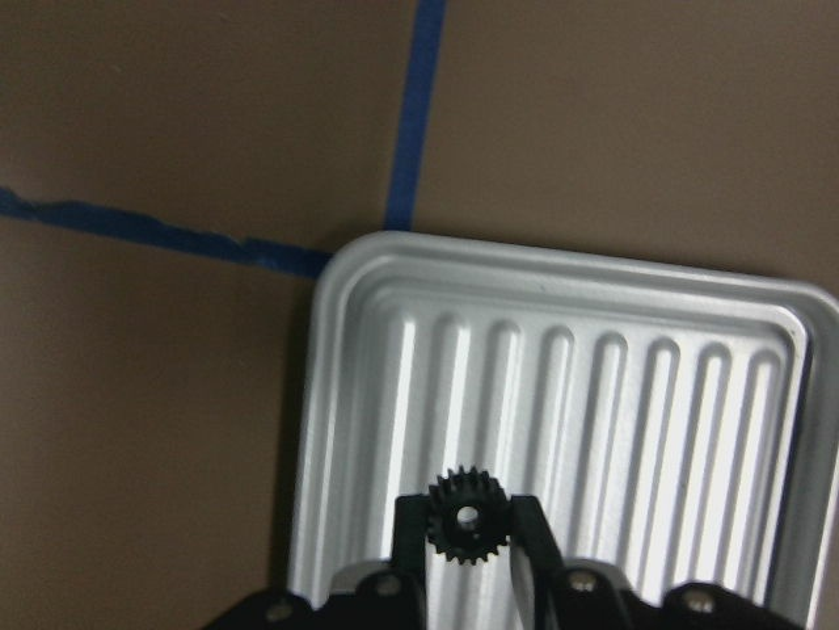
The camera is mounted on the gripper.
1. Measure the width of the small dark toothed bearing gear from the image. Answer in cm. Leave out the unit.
2.0
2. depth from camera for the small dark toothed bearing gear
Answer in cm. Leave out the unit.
14.7
